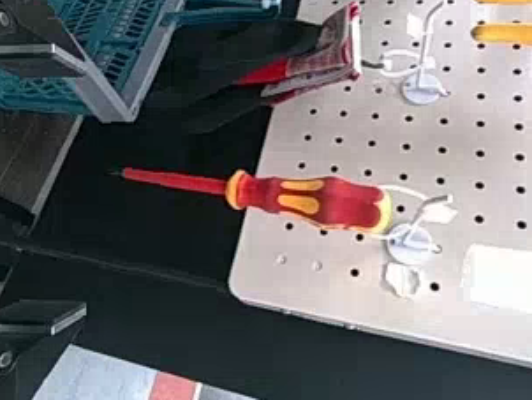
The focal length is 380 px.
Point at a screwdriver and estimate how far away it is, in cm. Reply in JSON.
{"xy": [319, 203], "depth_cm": 22.6}
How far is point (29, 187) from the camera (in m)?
0.436
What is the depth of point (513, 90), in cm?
33.5
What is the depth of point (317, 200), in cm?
22.6
